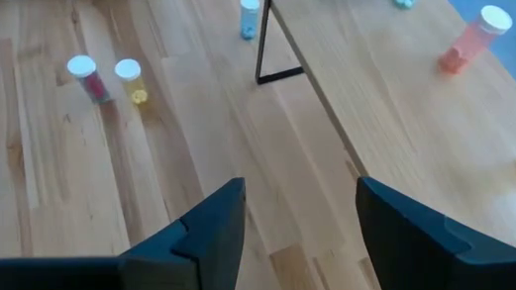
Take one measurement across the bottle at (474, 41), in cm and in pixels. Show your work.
Real size: about 2.3 cm
Endpoints: (464, 31), (483, 50)
Size in the image = sqrt((483 - 464)^2 + (50 - 31)^2) = 27 px
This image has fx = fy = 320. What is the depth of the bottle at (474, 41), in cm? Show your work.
Depth = focal length * real size / size in the image = 320 * 2.3 / 27 = 27.3 cm
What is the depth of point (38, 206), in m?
0.339
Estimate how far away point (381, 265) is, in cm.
8.7
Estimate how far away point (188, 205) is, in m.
0.362
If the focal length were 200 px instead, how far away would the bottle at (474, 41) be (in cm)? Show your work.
Depth = focal length * real size / size in the image = 200 * 2.3 / 27 = 17.0 cm
